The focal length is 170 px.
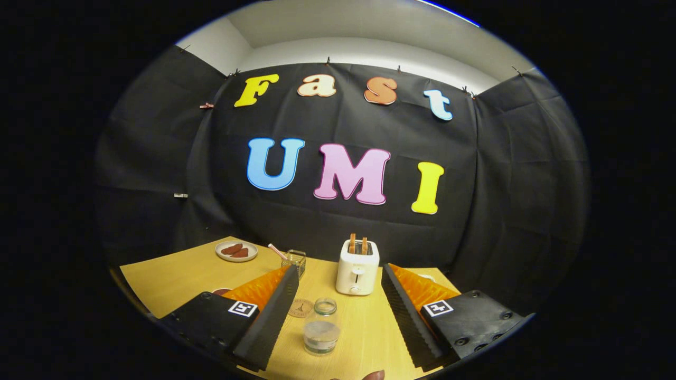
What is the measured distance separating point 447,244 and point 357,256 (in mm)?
618

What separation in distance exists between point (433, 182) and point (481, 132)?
571mm

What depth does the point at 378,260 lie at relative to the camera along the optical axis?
454mm

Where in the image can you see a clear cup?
(320, 336)

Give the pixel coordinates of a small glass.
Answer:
(325, 306)

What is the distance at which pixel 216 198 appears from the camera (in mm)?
852

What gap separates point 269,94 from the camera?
83.6 centimetres

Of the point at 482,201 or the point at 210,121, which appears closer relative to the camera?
the point at 482,201

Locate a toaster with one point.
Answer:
[357,267]

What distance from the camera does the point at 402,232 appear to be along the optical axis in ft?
2.572

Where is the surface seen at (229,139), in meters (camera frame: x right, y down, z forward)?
(-0.690, -0.402, 0.840)

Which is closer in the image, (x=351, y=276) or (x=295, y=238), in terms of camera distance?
(x=351, y=276)

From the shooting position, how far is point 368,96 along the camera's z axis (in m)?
0.810

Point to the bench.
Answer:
(174, 280)

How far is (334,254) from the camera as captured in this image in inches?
31.17

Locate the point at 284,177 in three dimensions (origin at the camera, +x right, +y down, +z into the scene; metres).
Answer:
(-0.287, -0.109, 0.812)

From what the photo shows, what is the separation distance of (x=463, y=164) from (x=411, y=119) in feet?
1.344

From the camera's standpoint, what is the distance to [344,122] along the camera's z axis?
807 mm

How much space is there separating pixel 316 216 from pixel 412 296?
0.737 metres

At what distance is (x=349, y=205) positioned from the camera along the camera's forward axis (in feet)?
2.594

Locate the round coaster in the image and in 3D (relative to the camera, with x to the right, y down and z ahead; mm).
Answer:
[300,309], at (-104, 317, 331)
